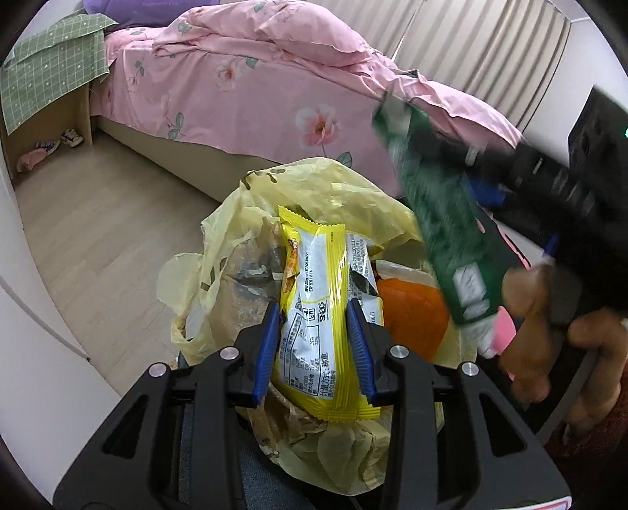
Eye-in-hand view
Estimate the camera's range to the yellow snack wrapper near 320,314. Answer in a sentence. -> The yellow snack wrapper near 320,314 sits about 11.8 centimeters away.
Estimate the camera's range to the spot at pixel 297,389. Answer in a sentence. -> The spot at pixel 297,389 sits about 10.2 centimeters away.
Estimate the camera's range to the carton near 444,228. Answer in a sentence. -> The carton near 444,228 sits about 11.7 centimeters away.
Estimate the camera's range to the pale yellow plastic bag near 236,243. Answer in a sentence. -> The pale yellow plastic bag near 236,243 sits about 16.0 centimeters away.
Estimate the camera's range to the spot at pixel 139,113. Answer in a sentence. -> The spot at pixel 139,113 sits about 67.9 centimeters away.
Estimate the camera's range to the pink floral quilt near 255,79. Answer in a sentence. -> The pink floral quilt near 255,79 sits about 48.7 centimeters away.
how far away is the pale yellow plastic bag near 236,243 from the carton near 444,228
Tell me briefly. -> About 13.1 centimeters apart.
